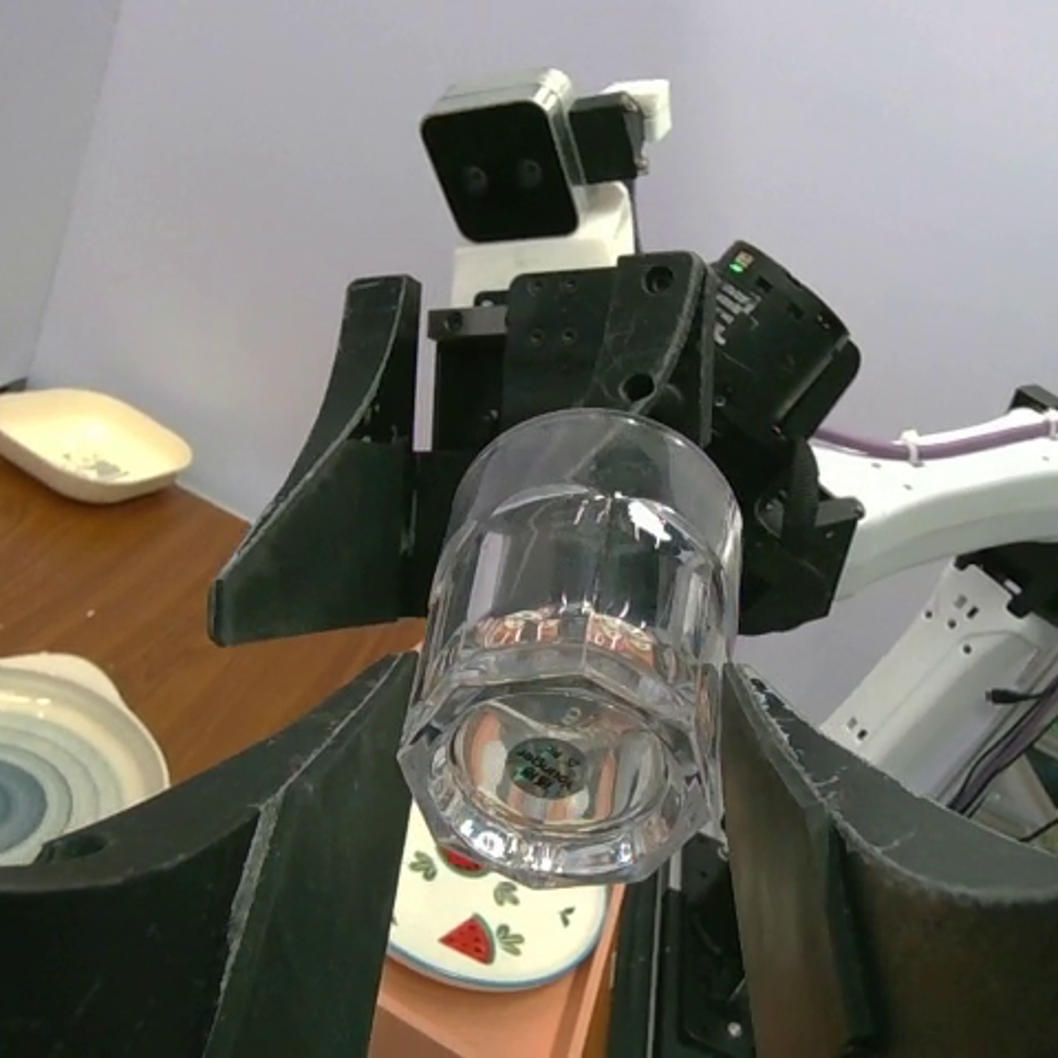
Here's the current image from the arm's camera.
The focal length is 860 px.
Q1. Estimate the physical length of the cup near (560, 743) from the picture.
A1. 3.5 in.

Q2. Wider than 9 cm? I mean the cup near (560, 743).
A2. No.

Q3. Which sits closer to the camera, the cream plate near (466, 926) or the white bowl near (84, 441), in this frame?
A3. The cream plate.

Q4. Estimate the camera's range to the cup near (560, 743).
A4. 5.0 in.

